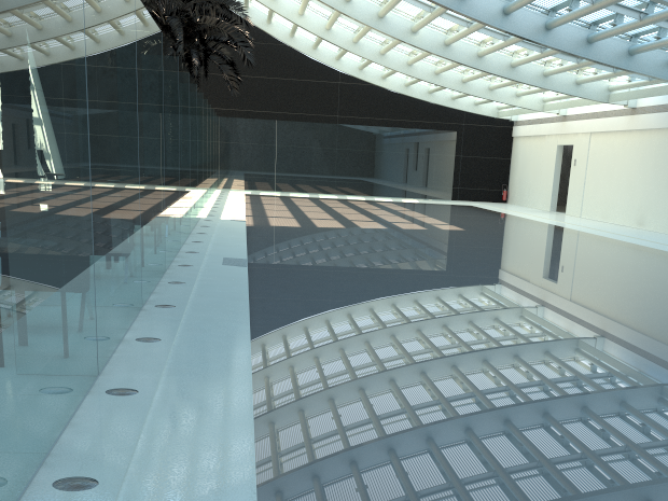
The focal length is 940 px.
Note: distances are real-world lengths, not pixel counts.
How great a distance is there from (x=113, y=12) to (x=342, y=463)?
4.06 metres

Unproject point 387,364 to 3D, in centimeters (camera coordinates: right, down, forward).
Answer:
(40, 85, 715)

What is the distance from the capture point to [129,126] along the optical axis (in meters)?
8.16

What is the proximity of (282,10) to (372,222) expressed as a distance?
37.0 ft

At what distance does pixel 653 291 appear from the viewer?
12.7 meters

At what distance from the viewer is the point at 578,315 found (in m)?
10.2

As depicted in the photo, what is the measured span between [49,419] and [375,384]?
2574 millimetres

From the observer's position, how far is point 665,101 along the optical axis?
1019 inches

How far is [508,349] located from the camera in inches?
315

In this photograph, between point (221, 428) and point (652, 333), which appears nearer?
point (221, 428)

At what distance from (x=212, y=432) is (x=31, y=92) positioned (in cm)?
188

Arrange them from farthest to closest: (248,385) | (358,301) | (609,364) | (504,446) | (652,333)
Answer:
(358,301) > (652,333) > (609,364) > (248,385) > (504,446)

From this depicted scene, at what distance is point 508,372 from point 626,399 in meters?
1.00

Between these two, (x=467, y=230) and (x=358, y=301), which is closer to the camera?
(x=358, y=301)

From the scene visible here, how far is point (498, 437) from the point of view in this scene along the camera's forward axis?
5261 mm

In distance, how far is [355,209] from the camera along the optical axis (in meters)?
29.8

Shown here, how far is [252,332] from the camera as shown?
8.24 m

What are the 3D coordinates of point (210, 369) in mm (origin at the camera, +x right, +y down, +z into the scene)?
(-872, 821, 6651)

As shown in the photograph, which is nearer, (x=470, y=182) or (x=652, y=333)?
(x=652, y=333)

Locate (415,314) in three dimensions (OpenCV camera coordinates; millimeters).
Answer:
(830, 637, 9717)

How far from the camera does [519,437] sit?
5.28 m

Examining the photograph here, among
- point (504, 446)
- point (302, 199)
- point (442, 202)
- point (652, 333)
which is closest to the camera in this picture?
point (504, 446)

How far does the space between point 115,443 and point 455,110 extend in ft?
120
